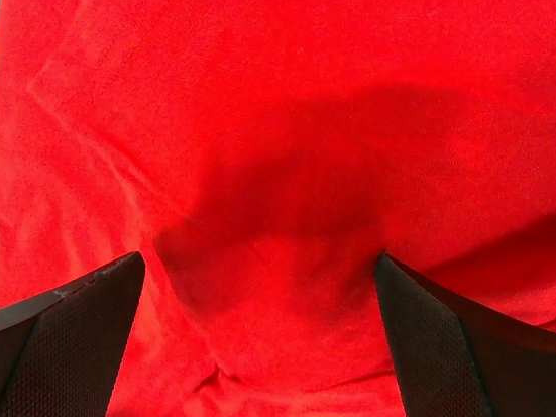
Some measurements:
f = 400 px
I wonder if the point at [4, 144] is further away from the camera than the cloth at [264, 104]. (Y/N) Answer: Y
Depth estimate for the point at [512, 236], please. Report lengths in millimeters. Tell me briefly. Answer: 133 millimeters.
In terms of distance from the camera, by what margin does the point at [39, 231] exceed the point at [546, 311]? Report lengths in millimeters. Tell me briefly. Answer: Approximately 33 millimeters.
How much distance separates the camera from the point at [248, 353]? Report lengths in millimeters. Tell me briefly. Answer: 163 millimeters.
How far from the point at [248, 353] is the cloth at [264, 104]? Report lengths in millimeters. Tell me briefly. Answer: Close to 101 millimeters.
I'd like the distance from the camera to the point at [134, 169]. Report lengths in millimeters. Tell me briefly. Answer: Roughly 144 millimeters.
Please tell me the depth of the point at [366, 319] as seen from the camera. Report lengths in millimeters. Answer in a sentence. Answer: Its depth is about 152 millimeters.
The point at [4, 144] from the point at [39, 231], distance? Report lengths in millimeters. Tell me briefly. Answer: Straight line: 39 millimeters.
